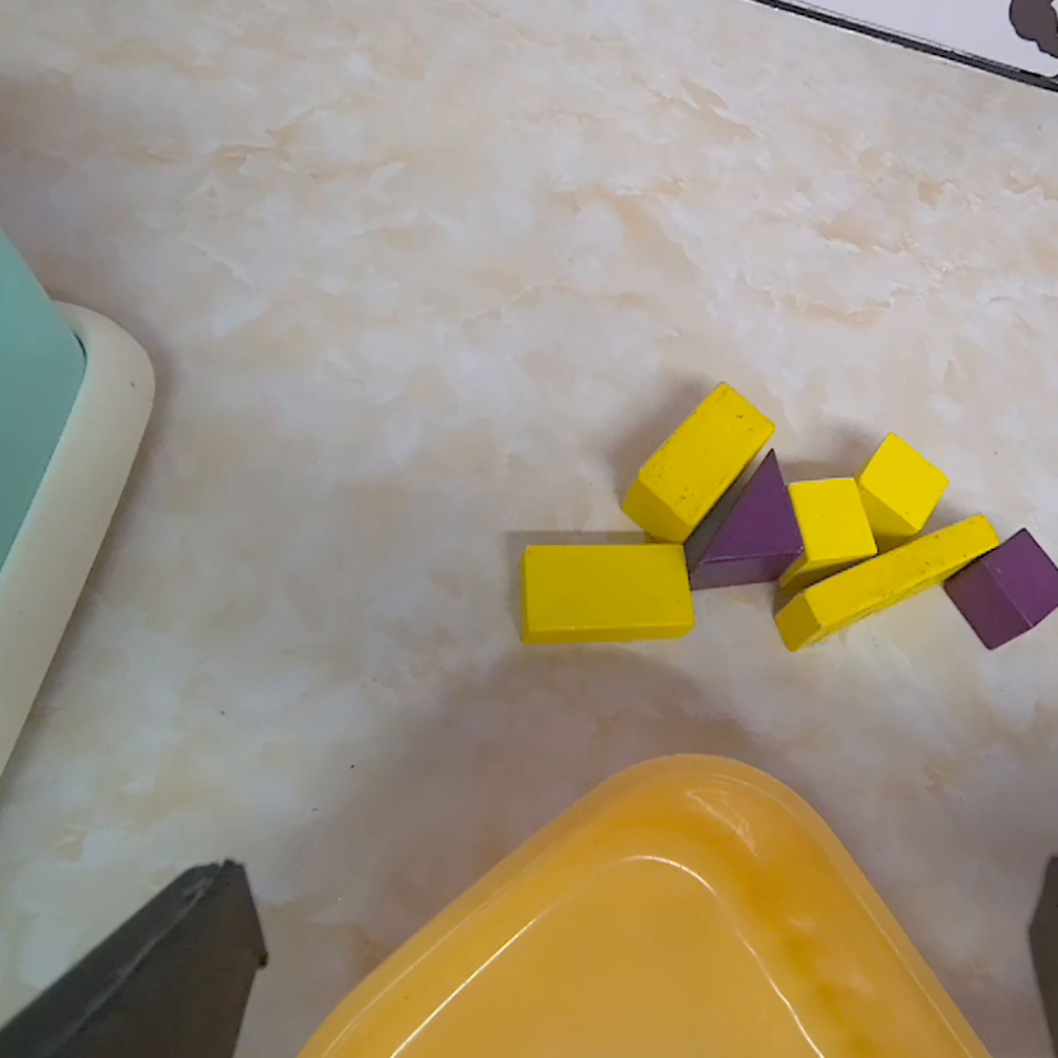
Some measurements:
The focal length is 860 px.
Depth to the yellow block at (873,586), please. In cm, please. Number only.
32
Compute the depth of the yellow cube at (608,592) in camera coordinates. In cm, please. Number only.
30
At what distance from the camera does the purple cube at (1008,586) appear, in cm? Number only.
33
